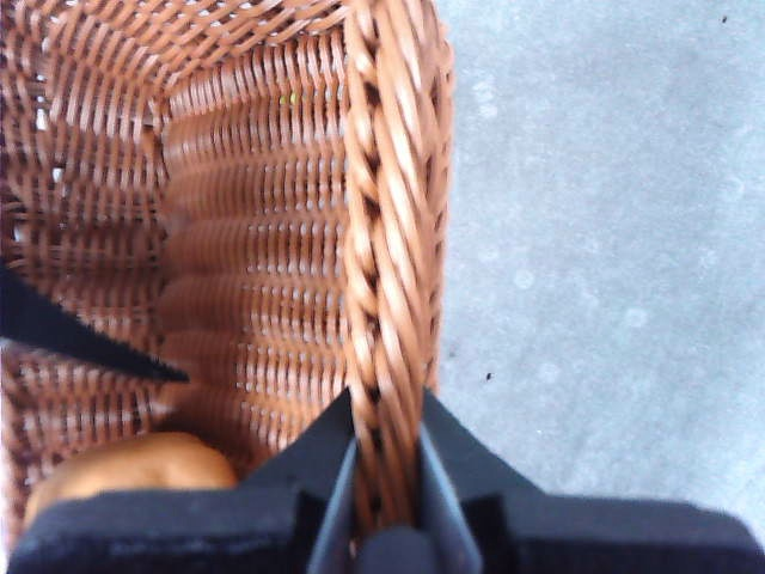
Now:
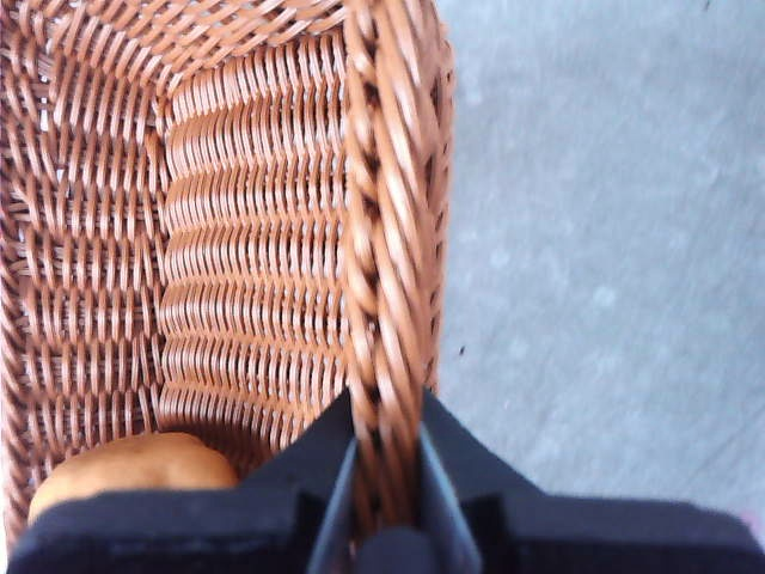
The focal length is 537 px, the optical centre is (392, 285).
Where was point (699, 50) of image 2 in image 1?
[720, 66]
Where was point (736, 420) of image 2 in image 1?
out of view
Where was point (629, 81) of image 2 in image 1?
[650, 97]
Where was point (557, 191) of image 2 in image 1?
[581, 209]
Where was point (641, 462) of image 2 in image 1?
[682, 486]
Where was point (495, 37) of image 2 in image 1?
[508, 50]
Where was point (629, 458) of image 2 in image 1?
[669, 483]
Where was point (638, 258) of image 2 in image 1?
[669, 278]
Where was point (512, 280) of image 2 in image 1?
[538, 301]
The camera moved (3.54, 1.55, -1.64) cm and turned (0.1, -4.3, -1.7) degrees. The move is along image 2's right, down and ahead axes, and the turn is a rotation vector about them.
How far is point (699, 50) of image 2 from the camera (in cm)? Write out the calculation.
Match in image 1: (720, 66)
Lens distortion: small
Without the rotation = (720, 66) rotated by (-0.1, 4.3, 1.7) degrees = (785, 67)
Shift in x = 785 − 699 = 86 px
Pixels from centre = 785 − 392 = 393 px
Depth = (focal length × move right − pixels from centre × move ahead) ÷ shift = (537 × 3.54 − 393 × (-1.64)) ÷ 86 = (1900.98 − (-644.52)) ÷ 86 = 2545.5 ÷ 86 = 29.6 cm
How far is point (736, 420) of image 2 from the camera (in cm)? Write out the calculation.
Match in image 1: out of view, so can't triangulate
Estimated depth ≈ 26.4 cm
